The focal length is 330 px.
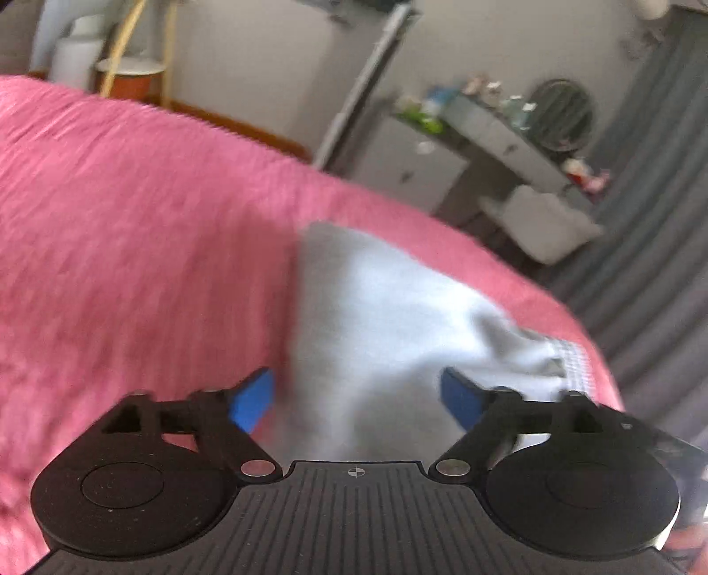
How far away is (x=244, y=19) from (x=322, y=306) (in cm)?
166.7

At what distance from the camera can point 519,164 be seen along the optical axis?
3.906 ft

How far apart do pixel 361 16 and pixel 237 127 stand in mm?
838

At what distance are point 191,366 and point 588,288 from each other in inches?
59.92

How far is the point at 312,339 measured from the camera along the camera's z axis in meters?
0.195

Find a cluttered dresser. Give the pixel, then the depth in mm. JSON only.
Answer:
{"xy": [500, 133], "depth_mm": 1124}

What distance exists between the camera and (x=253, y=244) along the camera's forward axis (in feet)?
0.935

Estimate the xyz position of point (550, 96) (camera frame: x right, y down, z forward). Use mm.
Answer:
(958, -960, 1222)

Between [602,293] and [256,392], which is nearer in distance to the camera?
[256,392]

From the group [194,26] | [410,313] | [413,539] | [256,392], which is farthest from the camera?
[194,26]

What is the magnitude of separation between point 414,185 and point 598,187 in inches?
38.59

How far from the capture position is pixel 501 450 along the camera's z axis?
68 mm

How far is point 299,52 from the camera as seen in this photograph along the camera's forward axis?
4.123 feet

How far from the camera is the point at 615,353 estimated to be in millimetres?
975

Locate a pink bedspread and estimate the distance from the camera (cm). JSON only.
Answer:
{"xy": [133, 221], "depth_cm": 23.8}

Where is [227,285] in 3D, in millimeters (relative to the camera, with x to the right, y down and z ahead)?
(-100, -5, 246)

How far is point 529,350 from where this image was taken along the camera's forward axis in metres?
0.268

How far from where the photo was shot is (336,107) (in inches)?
56.37

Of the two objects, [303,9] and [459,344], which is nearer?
[459,344]
